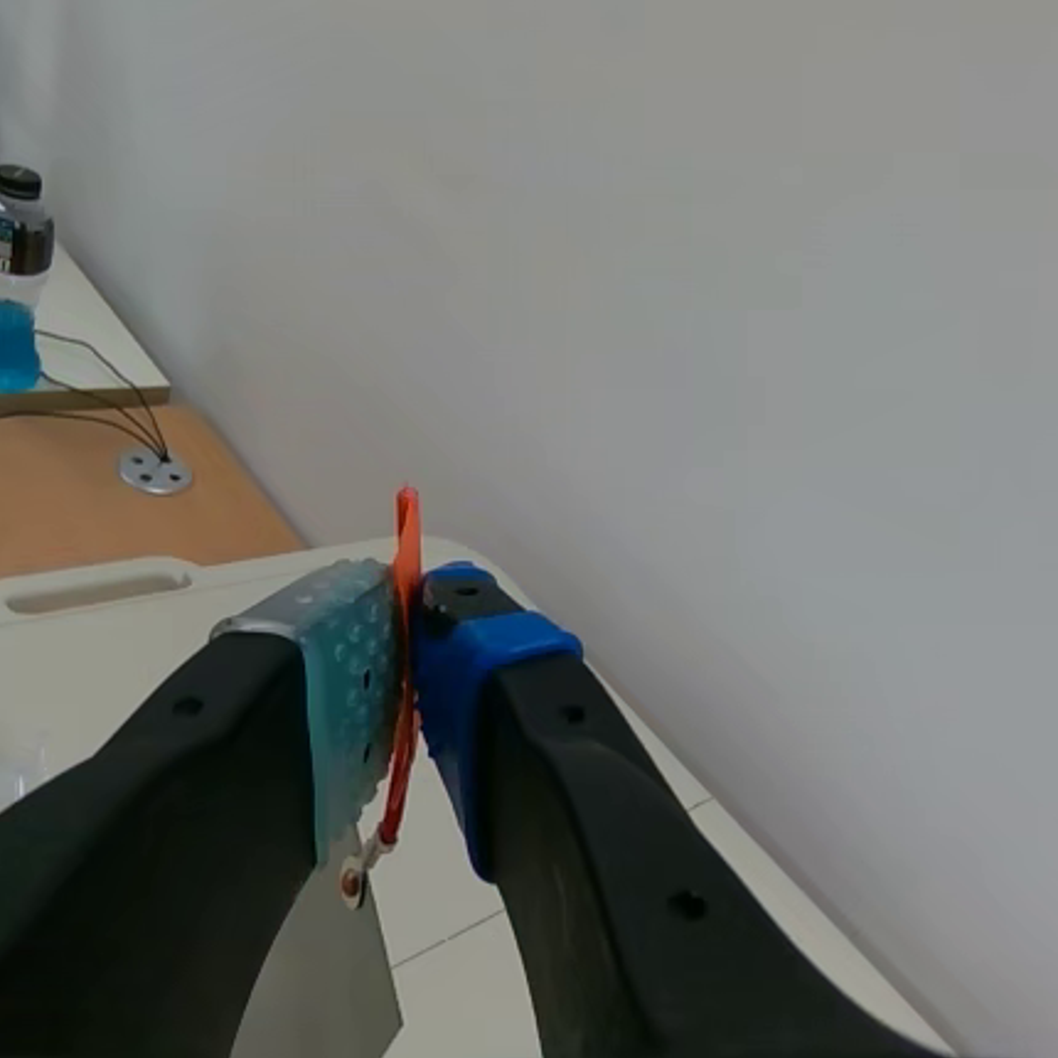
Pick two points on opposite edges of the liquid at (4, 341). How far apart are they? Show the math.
Real span ≈ 9.3 cm
Endpoints: (4, 301), (4, 392)
Apparent span = 392 - 301 = 91 px
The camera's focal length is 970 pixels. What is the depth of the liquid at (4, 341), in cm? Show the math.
Depth = focal length × real span / apparent span = 970 × 9.3 / 91 = 99.1 cm
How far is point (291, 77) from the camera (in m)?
0.884
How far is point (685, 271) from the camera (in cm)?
63.4
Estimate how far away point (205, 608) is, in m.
0.565
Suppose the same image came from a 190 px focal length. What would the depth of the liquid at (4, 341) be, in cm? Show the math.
Depth = focal length × real span / apparent span = 190 × 9.3 / 91 = 19.4 cm
